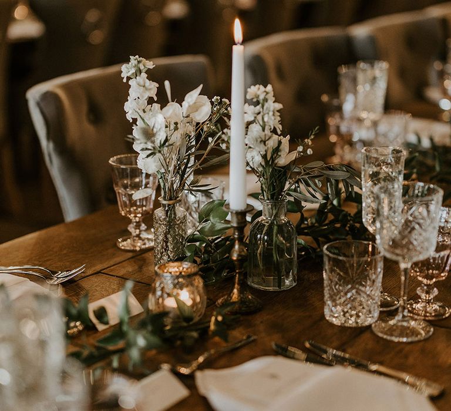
Any idea how far pixel (74, 282) is from the white napkin seen at (304, 389)?
approximately 0.51 meters

which one closer to camera, the dinner knife on table seen at (376, 369) or the crystal wine goblet seen at (371, 179)?
the dinner knife on table

Is the distance from the camera to the white napkin seen at (304, 389) smaller than the distance from the camera to the white flower arrangement seen at (171, 131)?
yep

Which of pixel (124, 185) and the tall white candle in holder seen at (238, 126) is at the front, depth-wise?
the tall white candle in holder seen at (238, 126)

Looking at this photo, what's the depth of pixel (86, 269)?
approximately 1.66 meters

How far back from the lens is pixel (275, 192)?
approximately 1.52 meters

What is the direct line distance between the dinner knife on table seen at (376, 369) and the tall white candle in holder seen at (238, 126)?
approximately 0.36 meters

